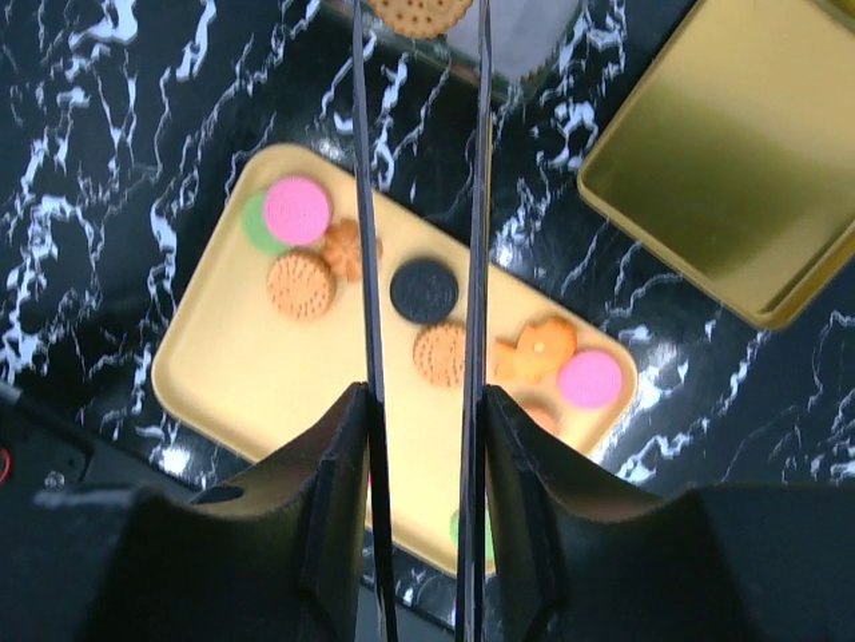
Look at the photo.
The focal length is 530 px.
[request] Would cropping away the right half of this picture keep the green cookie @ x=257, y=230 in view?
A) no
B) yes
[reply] B
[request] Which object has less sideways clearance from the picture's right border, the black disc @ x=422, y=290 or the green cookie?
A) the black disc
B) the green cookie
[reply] A
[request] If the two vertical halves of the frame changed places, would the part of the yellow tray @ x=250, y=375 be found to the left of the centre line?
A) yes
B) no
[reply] B
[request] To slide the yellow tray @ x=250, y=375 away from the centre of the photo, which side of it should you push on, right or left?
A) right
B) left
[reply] A
